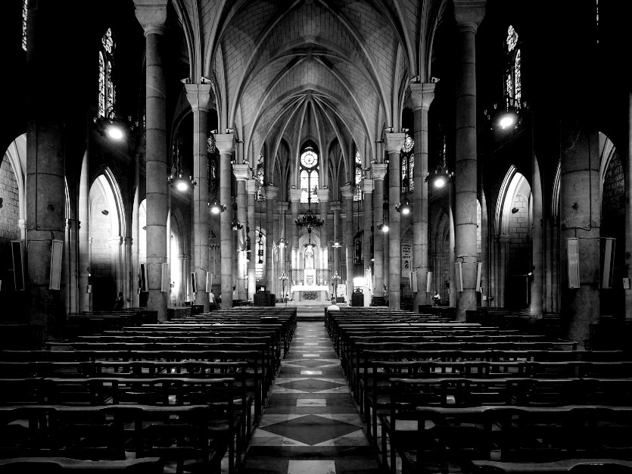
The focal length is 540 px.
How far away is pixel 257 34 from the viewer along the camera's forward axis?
2920cm

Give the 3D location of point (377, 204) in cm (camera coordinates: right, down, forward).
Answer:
(416, -224, 3632)

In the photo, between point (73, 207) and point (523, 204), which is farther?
point (523, 204)

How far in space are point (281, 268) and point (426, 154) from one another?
91.3ft

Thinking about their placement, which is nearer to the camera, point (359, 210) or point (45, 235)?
point (45, 235)

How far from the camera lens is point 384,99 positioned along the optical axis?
2977cm

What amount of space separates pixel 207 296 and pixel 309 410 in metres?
16.4

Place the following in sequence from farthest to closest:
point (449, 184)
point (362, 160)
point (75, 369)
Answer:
point (362, 160) → point (449, 184) → point (75, 369)

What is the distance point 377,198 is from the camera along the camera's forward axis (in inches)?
1421

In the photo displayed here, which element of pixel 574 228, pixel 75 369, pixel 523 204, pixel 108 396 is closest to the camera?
pixel 108 396

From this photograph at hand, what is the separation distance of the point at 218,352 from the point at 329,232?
1800 inches

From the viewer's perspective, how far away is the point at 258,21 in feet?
93.7

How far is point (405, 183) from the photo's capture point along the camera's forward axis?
41.0 metres

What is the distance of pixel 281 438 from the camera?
602 cm

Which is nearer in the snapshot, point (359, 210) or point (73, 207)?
point (73, 207)

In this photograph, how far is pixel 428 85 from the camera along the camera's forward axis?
73.2 feet

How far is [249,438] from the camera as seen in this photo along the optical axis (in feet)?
19.6

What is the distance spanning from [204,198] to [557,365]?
20287 mm

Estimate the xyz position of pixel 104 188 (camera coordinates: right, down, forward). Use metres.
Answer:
(-10.33, -2.38, 26.01)

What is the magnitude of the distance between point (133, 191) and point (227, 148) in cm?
561

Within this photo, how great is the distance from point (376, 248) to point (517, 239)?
12007 millimetres

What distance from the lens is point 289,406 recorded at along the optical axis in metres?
7.64

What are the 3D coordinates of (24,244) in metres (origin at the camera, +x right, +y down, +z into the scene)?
(-6.83, 0.17, 12.54)
